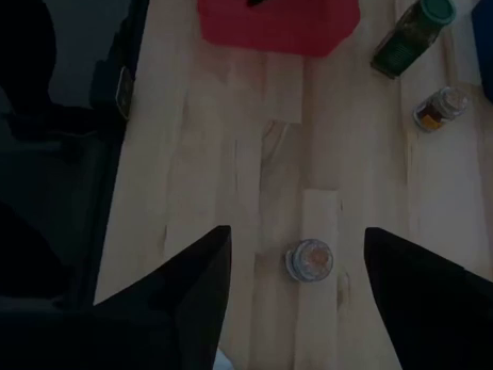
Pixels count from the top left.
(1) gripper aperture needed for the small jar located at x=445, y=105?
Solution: 0.038 metres
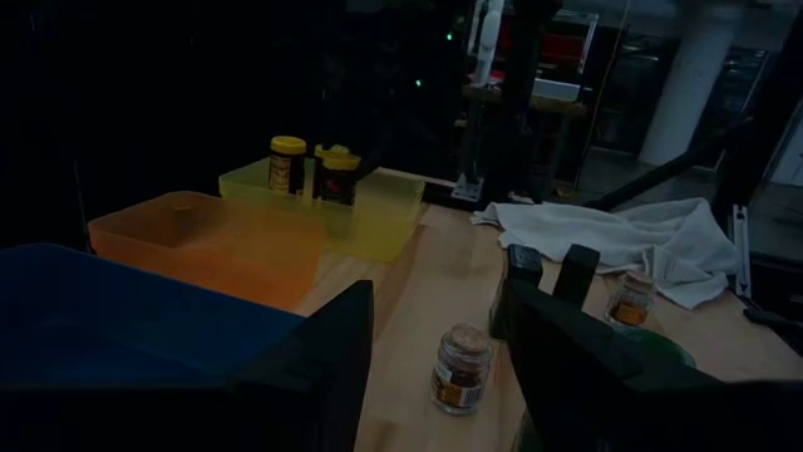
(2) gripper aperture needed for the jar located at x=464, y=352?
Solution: 0.041 metres
